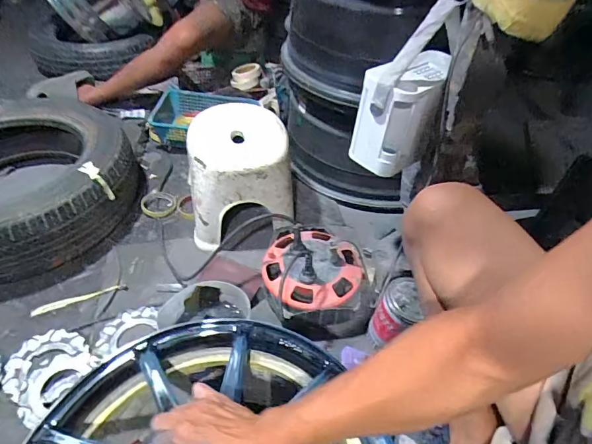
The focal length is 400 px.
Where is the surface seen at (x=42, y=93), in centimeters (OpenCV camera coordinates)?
(-77.1, -39.1, 122.5)

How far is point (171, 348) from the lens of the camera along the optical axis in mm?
576

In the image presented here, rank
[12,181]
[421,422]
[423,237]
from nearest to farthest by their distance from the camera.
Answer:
[421,422]
[423,237]
[12,181]

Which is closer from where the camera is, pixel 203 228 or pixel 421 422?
pixel 421 422

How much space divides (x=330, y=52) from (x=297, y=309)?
1.763 feet

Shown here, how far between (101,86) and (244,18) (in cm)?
51.9

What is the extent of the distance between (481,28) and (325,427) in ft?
1.693

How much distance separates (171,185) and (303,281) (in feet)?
1.691

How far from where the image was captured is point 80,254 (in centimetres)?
87.6

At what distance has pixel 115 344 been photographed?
2.466 feet

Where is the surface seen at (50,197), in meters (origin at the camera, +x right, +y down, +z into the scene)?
(-0.490, -0.049, 0.803)

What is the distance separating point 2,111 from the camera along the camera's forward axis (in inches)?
41.22

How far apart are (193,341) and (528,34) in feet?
1.950

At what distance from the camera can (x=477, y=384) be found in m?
0.343

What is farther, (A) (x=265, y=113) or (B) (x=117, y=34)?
(B) (x=117, y=34)

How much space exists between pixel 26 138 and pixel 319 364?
3.159 ft

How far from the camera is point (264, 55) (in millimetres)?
1452

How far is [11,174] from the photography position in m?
1.095

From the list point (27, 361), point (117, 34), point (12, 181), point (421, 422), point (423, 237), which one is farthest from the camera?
point (117, 34)

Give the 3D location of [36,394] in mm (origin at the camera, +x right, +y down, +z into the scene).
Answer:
(-439, 293, 682)

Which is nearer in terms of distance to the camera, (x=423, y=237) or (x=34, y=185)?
(x=423, y=237)

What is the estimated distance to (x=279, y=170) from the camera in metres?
0.844

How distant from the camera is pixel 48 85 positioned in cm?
123.0
